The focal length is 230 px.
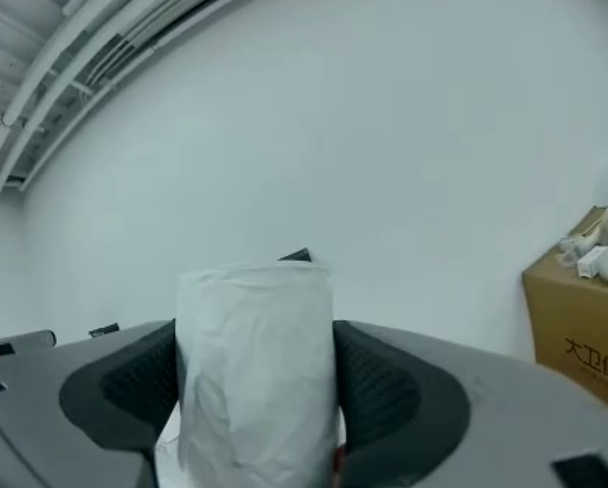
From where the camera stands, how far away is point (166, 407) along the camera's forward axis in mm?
89

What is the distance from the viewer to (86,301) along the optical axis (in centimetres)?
111.6

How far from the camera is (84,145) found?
104.4cm

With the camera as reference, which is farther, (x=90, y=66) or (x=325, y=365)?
(x=90, y=66)

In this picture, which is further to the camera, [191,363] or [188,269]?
[188,269]

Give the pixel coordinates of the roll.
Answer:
(259, 401)

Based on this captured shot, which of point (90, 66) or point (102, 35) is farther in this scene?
point (90, 66)

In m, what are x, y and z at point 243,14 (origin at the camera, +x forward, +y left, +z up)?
(0.857, 0.275, 1.252)

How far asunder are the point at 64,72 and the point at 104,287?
1.36 meters

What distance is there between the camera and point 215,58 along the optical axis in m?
0.90

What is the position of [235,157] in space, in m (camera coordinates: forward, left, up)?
(0.916, 0.291, 0.371)

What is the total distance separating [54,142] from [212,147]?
4.876 ft

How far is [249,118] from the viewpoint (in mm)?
896

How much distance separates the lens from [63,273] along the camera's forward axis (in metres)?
1.14

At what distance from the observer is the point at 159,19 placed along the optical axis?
2.519 ft

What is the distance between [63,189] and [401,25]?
239.2 cm

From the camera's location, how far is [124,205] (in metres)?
1.01

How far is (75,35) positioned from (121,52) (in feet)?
1.07
